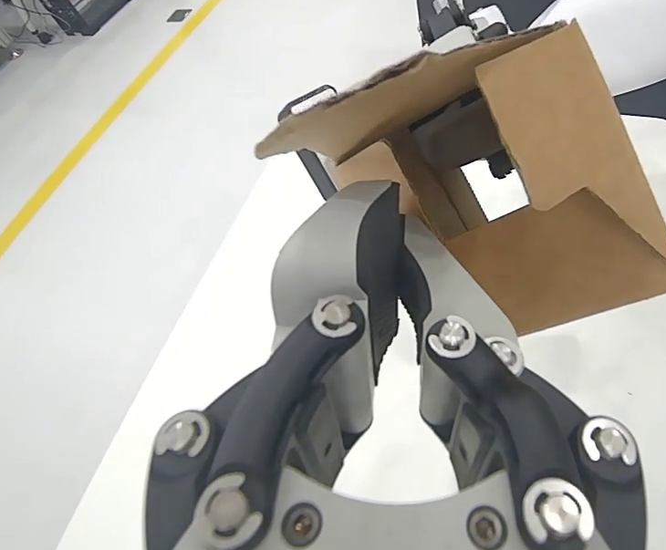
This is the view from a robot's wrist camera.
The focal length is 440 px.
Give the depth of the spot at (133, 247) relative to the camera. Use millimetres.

1631 mm

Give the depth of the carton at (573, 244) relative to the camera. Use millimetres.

120 mm

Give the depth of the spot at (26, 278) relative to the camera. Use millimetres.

1695 mm

